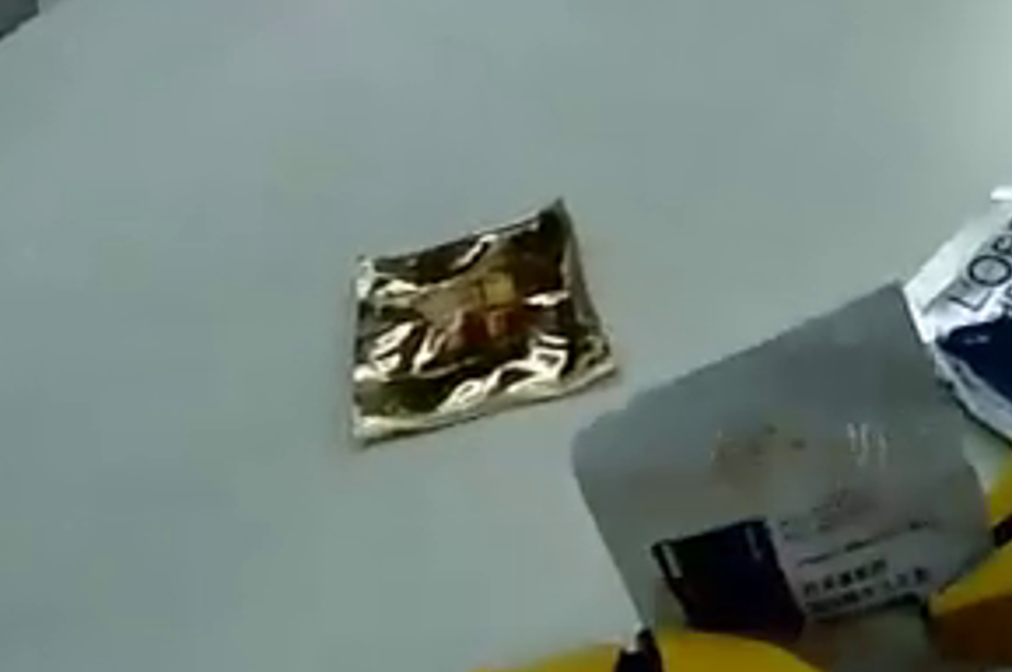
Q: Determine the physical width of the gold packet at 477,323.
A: Around 0.063 metres across.
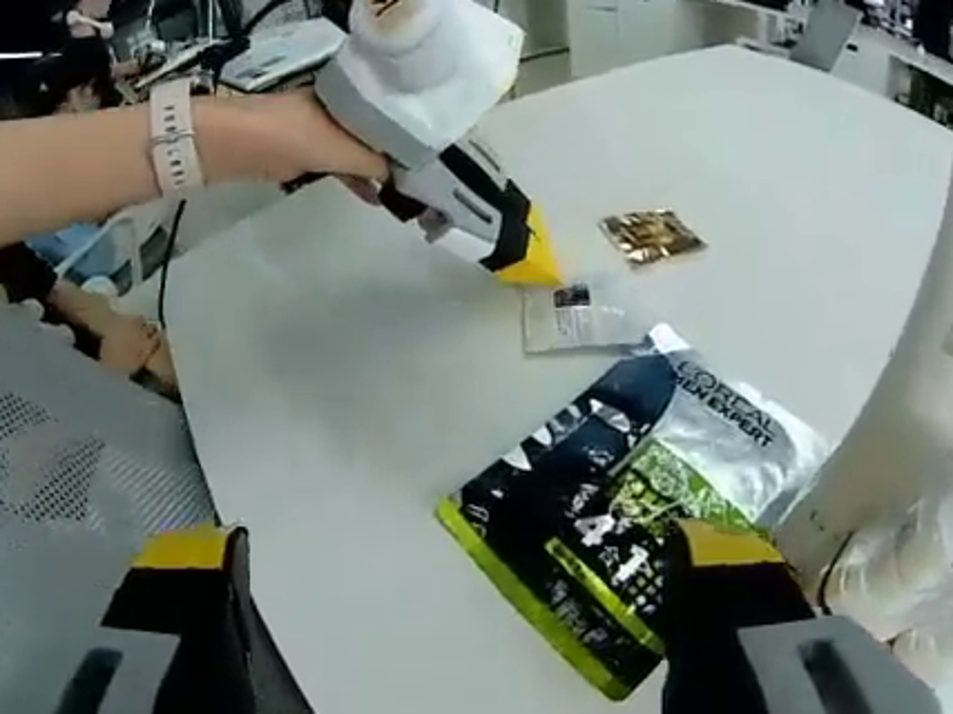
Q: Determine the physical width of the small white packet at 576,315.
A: Around 0.065 metres across.
